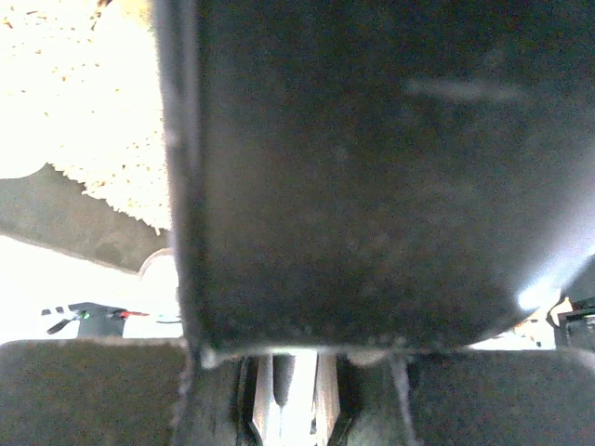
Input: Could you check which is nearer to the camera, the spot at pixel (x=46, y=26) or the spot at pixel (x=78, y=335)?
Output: spot at pixel (x=46, y=26)
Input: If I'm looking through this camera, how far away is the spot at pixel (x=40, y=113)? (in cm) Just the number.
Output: 15.1
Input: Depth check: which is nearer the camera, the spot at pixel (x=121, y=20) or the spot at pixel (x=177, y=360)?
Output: spot at pixel (x=177, y=360)
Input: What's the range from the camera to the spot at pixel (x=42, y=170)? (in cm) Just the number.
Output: 17.2
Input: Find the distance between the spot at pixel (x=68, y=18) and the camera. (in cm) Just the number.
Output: 11.6
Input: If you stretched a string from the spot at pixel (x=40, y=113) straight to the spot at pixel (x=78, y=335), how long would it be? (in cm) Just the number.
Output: 47.1
